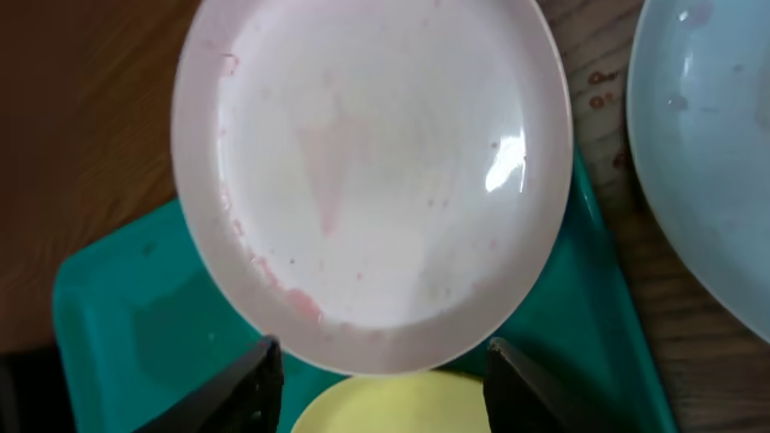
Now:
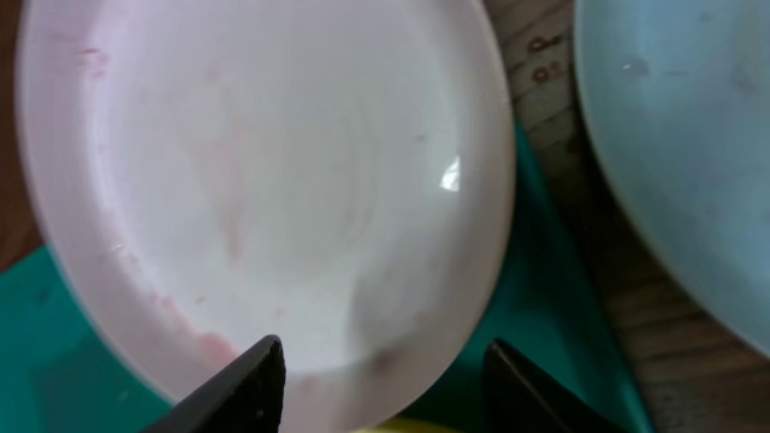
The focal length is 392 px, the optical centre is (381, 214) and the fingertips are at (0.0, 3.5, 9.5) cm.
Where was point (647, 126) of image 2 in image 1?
[682, 151]
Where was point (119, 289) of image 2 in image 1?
[224, 245]
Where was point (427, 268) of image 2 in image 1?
[489, 249]
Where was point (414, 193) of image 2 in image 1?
[483, 189]
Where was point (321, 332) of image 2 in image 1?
[391, 295]
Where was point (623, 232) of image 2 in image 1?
[655, 234]
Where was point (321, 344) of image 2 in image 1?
[390, 305]
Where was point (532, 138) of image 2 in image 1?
[585, 153]
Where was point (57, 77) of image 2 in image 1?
[202, 76]
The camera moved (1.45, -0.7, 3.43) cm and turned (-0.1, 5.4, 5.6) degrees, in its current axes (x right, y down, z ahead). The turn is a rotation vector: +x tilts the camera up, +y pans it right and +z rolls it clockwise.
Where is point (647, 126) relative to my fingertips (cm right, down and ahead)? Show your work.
Same point in image 1: (682, 151)
Lens distortion: small, but the shift is too small to rely on once the turn is undone
Depth ≈ 10.2 cm
Right of the camera = (x - centre x) × depth / focal length = (647 - 381) × 10.2 / 392 = 6.9 cm
Down from the camera = (y - centre y) × depth / focal length = (126 - 214) × 10.2 / 392 = -2.3 cm
From the fingertips = (right, down, depth) - fingertips = (6.9, -2.3, 10.2) - (0.0, 3.5, 9.5) = (6.9, -5.8, 0.7) cm
Between the fingers? no
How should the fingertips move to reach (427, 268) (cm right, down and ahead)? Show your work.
Same point in image 1: (489, 249)
Lens distortion: small
Without the rotation = (489, 249) rotated by (0.1, -5.4, -5.6) degrees = (453, 239)
Disparity in y = 239 - 268 = -29 px
Pixels from centre = 239 - 214 = 25 px
Depth = (focal length × move down - pixels from centre × move ahead) / disparity = (392 × (-0.7) - 25 × 3.43) / (-29) = (-274.4 - 85.75) / (-29) = -360.15 / (-29) = 12.4 cm
Right of the camera = (x - centre x) × depth / focal length = (427 - 381) × 12.4 / 392 = 1.5 cm
Down from the camera = (y - centre y) × depth / focal length = (268 - 214) × 12.4 / 392 = 1.7 cm
From the fingertips = (right, down, depth) - fingertips = (1.5, 1.7, 12.4) - (0.0, 3.5, 9.5) = (1.5, -1.8, 2.9) cm
Between the fingers? no
